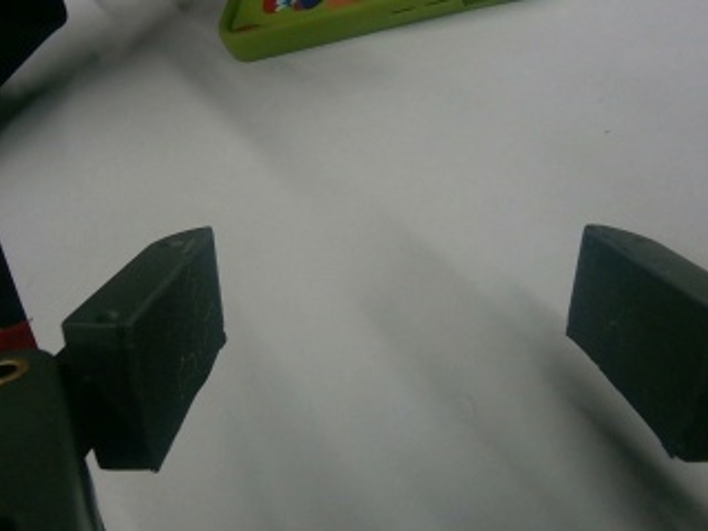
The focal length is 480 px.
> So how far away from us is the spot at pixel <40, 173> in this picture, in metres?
0.250 metres
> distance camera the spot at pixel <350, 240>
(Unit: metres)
0.157 metres
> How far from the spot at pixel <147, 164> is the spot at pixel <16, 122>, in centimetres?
13.3 centimetres
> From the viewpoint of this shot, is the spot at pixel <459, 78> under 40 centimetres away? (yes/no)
yes
